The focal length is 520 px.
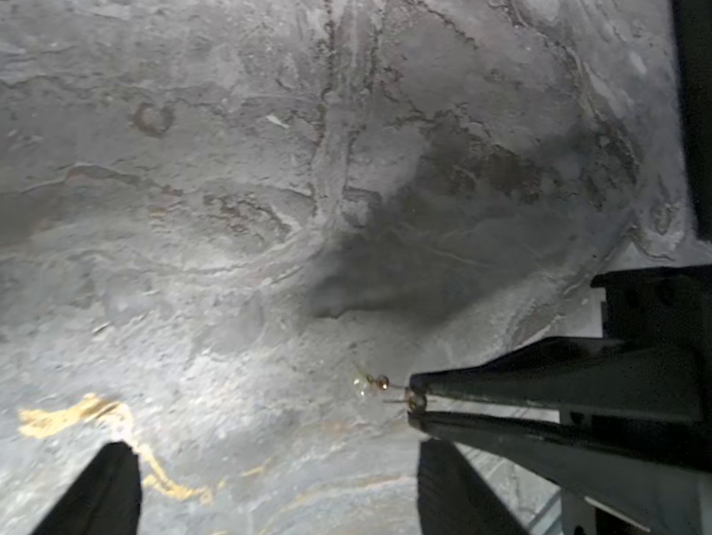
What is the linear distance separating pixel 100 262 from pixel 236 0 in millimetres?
104

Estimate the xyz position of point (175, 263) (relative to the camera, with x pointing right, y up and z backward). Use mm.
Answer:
(-64, 2, -177)

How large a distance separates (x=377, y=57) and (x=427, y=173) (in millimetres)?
61

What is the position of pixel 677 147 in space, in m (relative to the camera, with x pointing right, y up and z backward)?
(0.292, 0.108, -0.518)

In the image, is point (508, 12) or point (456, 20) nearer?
point (456, 20)

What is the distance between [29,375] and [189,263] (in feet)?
0.19

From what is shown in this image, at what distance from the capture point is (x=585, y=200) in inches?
15.44

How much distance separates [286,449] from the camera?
0.22 m

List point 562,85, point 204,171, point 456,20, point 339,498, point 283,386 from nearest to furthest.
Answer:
point 204,171 < point 283,386 < point 339,498 < point 456,20 < point 562,85

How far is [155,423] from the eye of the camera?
0.587ft

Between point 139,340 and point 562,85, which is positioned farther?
point 562,85

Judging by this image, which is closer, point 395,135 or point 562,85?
point 395,135

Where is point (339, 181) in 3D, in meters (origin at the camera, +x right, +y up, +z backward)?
(-0.008, 0.036, -0.229)

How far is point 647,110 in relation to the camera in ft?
1.53

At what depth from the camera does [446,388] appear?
0.20 metres

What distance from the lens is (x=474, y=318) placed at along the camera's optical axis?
305 mm

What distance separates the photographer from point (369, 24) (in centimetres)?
23.4

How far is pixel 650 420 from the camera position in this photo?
0.20 meters

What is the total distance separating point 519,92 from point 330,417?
0.22m

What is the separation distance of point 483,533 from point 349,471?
0.571ft

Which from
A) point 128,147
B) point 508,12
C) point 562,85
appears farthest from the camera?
point 562,85

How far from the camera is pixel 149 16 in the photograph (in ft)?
0.53

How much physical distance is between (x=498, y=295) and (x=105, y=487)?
0.27 metres
